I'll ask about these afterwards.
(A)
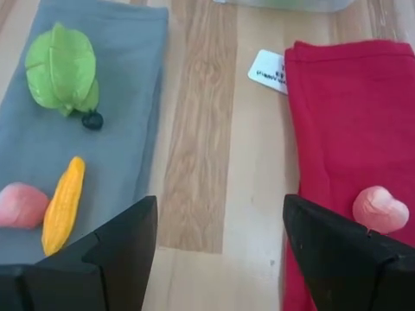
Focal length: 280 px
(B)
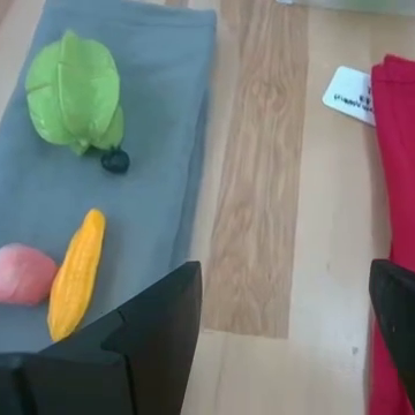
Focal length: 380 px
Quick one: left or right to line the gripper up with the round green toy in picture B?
left
